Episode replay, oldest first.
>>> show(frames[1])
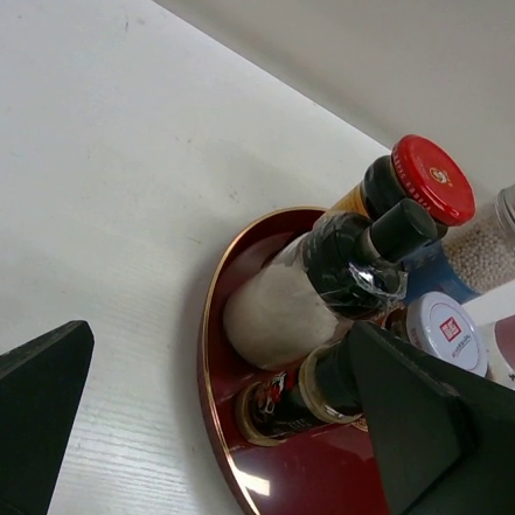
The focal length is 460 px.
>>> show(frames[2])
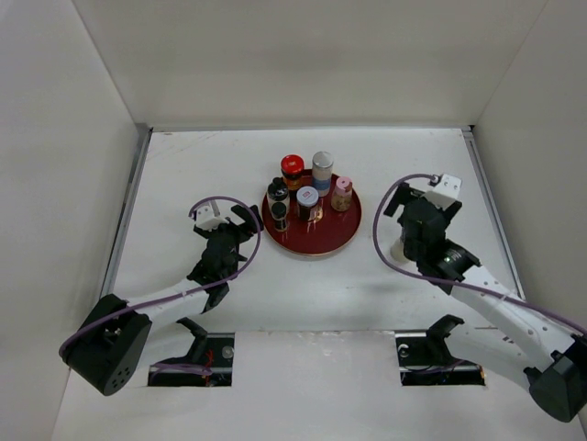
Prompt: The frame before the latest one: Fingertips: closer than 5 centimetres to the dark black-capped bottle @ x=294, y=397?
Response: No.

